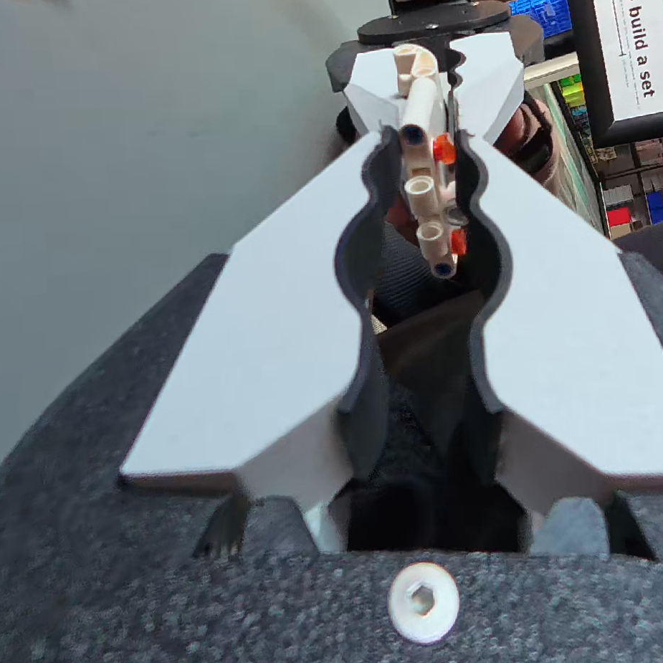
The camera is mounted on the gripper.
In this photo, does the white Lego beam assembly located at column 423, row 187 lie less than 300 mm from the point the shot was taken from? Reply YES or NO.
Answer: YES.
is the point at column 494, row 77 nearer to camera compared to the point at column 346, row 453
Reply YES or NO.
Answer: NO.
Tell me how far into the scene the point at column 297, row 451 sits, measured from the camera. Give it in mm.
Answer: About 73 mm.
checking depth order, the point at column 100, row 472 or the point at column 61, row 378 nearer the camera?
Answer: Going with the point at column 100, row 472.
Is it the point at column 547, row 269 or the point at column 638, row 126 that's closer to the camera?
Answer: The point at column 547, row 269, by the look of it.
